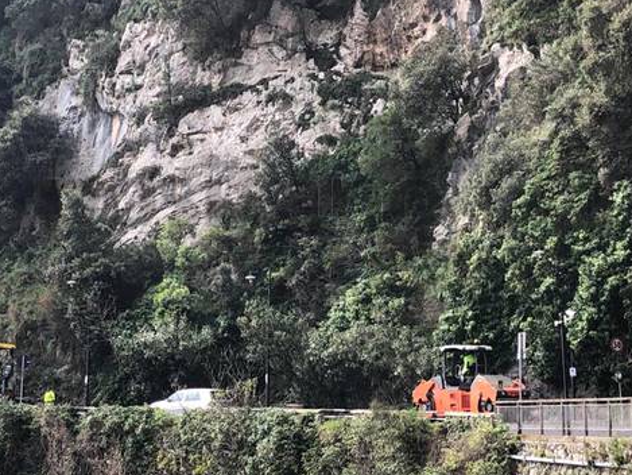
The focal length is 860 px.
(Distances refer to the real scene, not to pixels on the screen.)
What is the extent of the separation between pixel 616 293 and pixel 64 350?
1013 inches

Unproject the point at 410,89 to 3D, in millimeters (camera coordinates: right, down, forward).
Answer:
(3869, -6054, 35322)

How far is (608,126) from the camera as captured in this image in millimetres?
26194

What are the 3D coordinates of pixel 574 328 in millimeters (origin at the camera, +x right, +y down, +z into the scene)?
(7387, 2597, 24639)

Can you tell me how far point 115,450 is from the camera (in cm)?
2660

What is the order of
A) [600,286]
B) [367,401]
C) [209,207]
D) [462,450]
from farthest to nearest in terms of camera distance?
[209,207]
[367,401]
[600,286]
[462,450]

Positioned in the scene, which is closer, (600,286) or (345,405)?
(600,286)

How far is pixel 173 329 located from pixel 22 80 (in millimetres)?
32202

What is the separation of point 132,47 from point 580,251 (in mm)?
34985

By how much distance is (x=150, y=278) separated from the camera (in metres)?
40.5

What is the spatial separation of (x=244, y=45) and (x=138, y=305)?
1686cm

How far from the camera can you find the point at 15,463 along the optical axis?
29327 mm

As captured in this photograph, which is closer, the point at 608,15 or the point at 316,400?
the point at 608,15

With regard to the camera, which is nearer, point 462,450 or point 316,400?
point 462,450

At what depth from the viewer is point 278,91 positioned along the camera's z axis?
149ft

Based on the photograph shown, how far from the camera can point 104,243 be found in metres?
41.4

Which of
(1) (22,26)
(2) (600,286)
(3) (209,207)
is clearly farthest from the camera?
(1) (22,26)

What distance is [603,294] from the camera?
2449 centimetres

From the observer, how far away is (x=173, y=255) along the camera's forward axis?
1604 inches

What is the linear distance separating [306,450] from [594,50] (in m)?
14.8

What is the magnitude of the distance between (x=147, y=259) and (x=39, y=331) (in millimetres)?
6382

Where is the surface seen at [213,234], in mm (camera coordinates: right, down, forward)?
(-4683, -154, 39311)

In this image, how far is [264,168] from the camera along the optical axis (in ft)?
131
